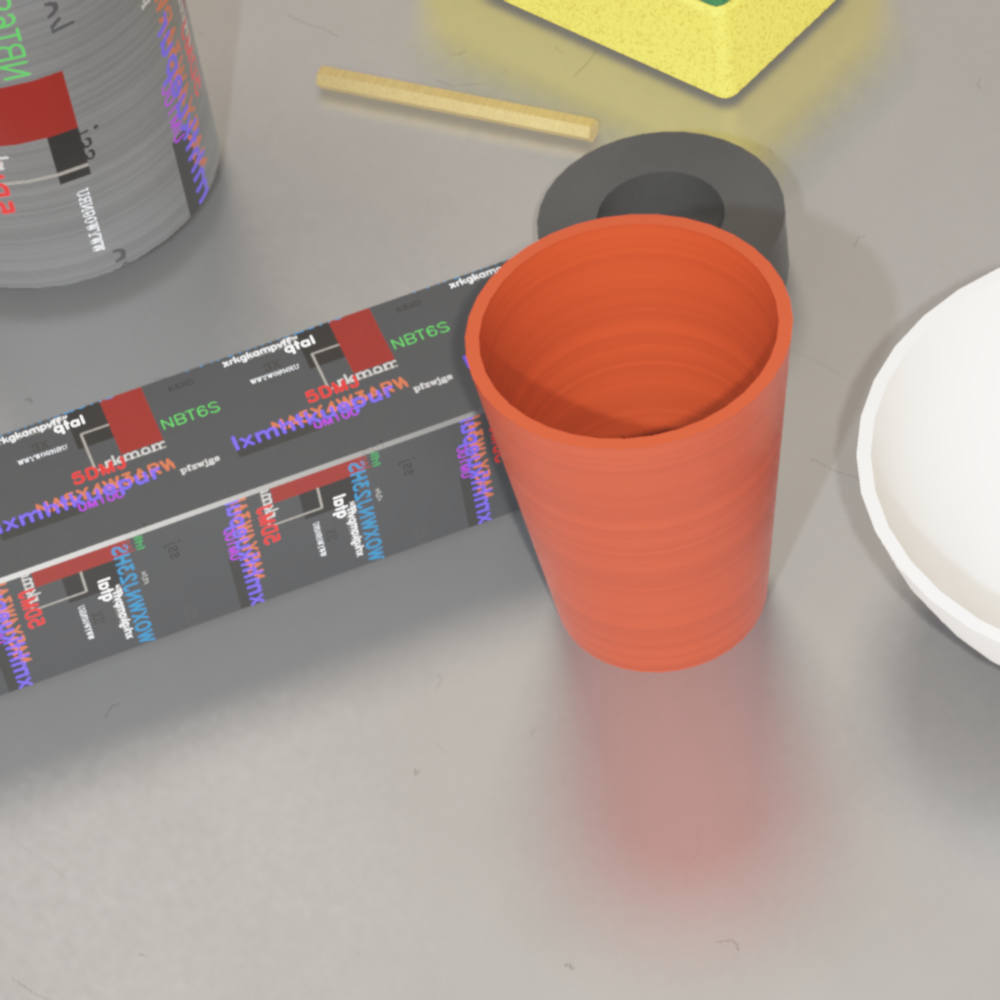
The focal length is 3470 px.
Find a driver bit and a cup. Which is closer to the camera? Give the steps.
Driver bit: pixel (457, 103), depth: about 92.3 cm
Cup: pixel (635, 366), depth: about 79.1 cm
Comparison: 79.1 < 92.3
Answer: cup
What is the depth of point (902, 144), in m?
0.899
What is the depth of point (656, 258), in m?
0.770
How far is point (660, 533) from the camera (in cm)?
74.6
